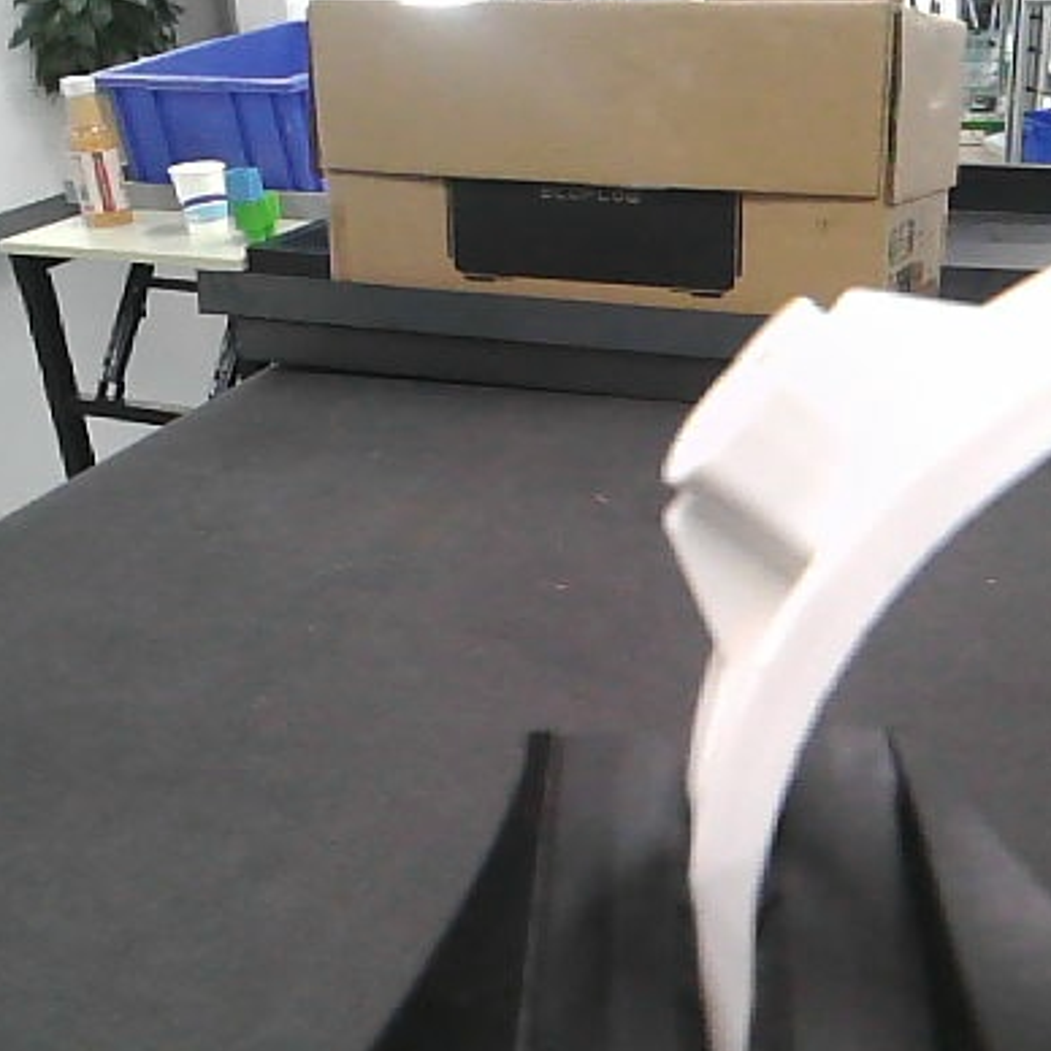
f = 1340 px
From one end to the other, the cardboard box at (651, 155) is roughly 0.5m.
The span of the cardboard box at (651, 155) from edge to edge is 0.2m.
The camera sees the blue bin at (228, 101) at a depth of 1.7m.
